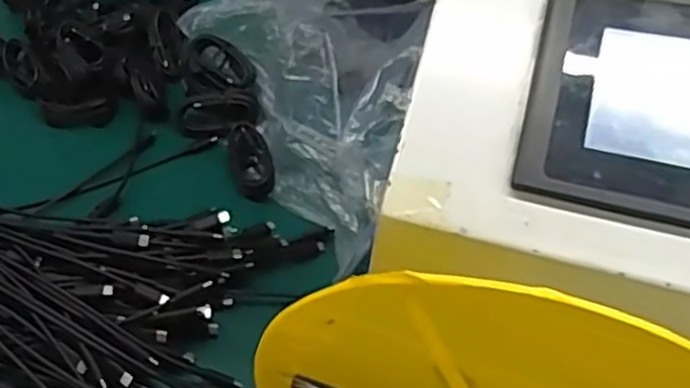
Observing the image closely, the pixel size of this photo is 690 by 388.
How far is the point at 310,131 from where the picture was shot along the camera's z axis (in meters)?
0.592

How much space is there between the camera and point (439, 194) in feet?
0.992

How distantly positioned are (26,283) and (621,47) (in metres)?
0.378

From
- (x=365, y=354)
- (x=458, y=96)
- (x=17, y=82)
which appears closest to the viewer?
(x=365, y=354)

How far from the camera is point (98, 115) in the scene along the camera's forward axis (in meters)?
0.635

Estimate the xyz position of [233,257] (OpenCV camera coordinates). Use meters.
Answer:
(-0.084, 0.047, 0.520)

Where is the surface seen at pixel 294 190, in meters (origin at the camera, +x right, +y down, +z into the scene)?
(-0.045, -0.003, 0.607)

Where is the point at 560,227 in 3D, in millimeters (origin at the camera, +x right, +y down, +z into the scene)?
(77, 12, 298)

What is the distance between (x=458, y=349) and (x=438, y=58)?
0.124 m

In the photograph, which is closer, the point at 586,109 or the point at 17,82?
the point at 586,109

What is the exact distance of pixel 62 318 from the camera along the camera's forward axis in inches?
17.92

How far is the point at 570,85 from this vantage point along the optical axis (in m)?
0.311

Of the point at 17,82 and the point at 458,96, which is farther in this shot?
the point at 17,82

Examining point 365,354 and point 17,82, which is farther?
point 17,82

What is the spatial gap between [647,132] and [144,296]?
1.041 feet

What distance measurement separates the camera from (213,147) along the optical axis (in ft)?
2.059

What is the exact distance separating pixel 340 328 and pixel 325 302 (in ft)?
0.044

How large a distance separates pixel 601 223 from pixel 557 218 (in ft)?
0.050

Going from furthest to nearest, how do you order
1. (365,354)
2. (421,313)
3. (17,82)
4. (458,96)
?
(17,82) > (458,96) > (365,354) > (421,313)

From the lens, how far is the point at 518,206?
30.0 centimetres

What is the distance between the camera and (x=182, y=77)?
685 mm

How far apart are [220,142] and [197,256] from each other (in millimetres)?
150

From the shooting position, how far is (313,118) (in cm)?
59.0
